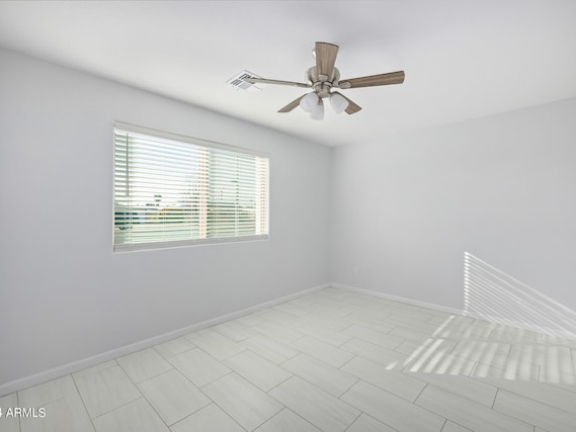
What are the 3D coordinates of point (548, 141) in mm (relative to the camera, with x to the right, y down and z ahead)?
(2862, -823, 2880)

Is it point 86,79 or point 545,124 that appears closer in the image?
point 86,79

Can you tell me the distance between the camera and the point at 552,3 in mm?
1515

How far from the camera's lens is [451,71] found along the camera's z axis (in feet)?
7.34

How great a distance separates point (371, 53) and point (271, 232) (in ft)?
8.37

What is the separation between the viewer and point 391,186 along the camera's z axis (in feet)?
13.6

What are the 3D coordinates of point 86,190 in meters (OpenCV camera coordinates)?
(-1.72, -0.22, 2.40)

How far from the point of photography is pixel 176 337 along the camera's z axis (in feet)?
9.56

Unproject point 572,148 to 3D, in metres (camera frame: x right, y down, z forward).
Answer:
(2.99, -0.71, 2.74)

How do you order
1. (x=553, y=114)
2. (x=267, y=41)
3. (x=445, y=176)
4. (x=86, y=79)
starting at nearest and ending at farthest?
(x=267, y=41)
(x=86, y=79)
(x=553, y=114)
(x=445, y=176)

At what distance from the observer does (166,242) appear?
2.91 meters

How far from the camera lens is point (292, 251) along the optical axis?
13.9 ft

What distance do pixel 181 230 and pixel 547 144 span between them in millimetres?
4133

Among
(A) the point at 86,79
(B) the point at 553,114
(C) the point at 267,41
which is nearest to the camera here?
(C) the point at 267,41

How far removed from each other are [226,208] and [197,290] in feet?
3.39

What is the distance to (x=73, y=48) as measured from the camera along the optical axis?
2.06 metres

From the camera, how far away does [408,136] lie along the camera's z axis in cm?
395

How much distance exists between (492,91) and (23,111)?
4053 millimetres

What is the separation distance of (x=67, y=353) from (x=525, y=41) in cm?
421

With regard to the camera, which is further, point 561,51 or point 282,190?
point 282,190

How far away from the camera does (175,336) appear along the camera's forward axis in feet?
9.54

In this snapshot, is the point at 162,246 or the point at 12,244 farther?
the point at 162,246

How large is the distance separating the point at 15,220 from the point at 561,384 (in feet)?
14.0
